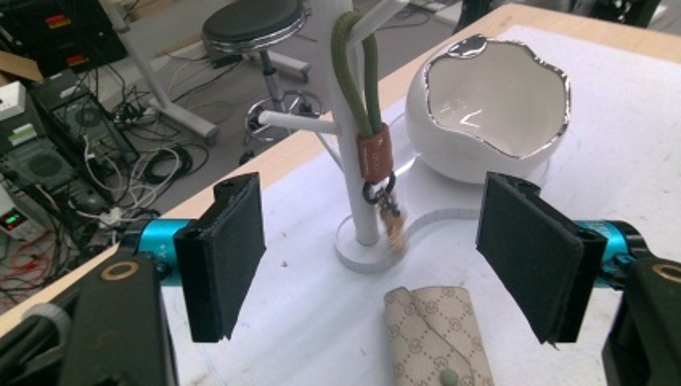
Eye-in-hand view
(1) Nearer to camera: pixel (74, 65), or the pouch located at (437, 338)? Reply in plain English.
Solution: Of pixel (74, 65) and the pouch located at (437, 338), the shallower in depth is the pouch located at (437, 338).
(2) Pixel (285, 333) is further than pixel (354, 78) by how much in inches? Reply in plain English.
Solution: The difference in camera distance, pixel (285, 333) minus pixel (354, 78), is 3.4 in.
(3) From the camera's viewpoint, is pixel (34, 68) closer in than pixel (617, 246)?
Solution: Nope
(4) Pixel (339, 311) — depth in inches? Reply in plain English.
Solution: The image puts pixel (339, 311) at a depth of 10.7 in.
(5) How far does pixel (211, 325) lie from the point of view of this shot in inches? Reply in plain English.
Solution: The range from the camera to pixel (211, 325) is 3.0 in.
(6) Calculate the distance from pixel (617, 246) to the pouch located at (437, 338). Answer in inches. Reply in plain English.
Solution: Measured point to point, pixel (617, 246) and the pouch located at (437, 338) are 6.4 in apart.
